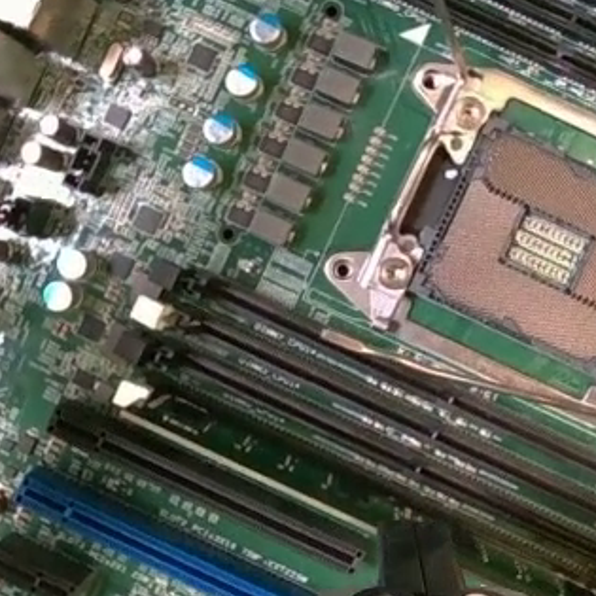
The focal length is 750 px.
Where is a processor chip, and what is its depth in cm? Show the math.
Pixel: (545, 250)
Edge pixels: (510, 333), (587, 165)
Apparent span = sqrt((587 - 510)^2 + (333 - 165)^2) = 185 px
Actual span ≈ 4.9 cm
Depth = focal length * actual span / apparent span = 750 * 4.9 / 185 = 19.9 cm
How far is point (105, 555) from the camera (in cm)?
20.4
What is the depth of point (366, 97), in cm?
20.1
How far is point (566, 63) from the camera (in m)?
0.20
